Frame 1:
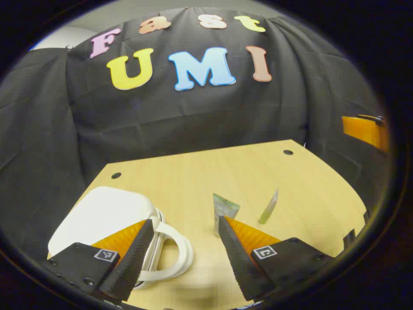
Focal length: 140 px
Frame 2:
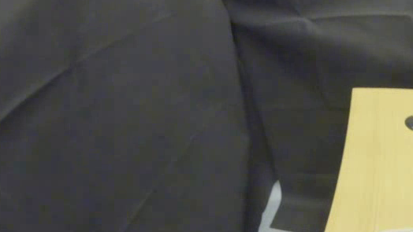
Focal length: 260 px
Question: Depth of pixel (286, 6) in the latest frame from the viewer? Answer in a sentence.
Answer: The camera is separated from pixel (286, 6) in the latest frame by 84cm.

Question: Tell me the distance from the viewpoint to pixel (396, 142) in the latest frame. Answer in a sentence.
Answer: The distance between the lens and pixel (396, 142) in the latest frame is 39cm.

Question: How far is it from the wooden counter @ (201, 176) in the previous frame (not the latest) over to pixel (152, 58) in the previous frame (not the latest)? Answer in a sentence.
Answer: Going straight from the wooden counter @ (201, 176) in the previous frame (not the latest) to pixel (152, 58) in the previous frame (not the latest) covers 99cm.

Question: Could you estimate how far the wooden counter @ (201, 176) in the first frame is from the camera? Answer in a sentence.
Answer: The range from the camera to the wooden counter @ (201, 176) in the first frame is 59cm.

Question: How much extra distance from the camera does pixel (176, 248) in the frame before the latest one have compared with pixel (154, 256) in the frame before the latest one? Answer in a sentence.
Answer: With pixel (154, 256) in the frame before the latest one set to zero depth, pixel (176, 248) in the frame before the latest one sits at 6cm.

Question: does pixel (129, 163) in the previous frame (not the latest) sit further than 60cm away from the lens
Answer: yes

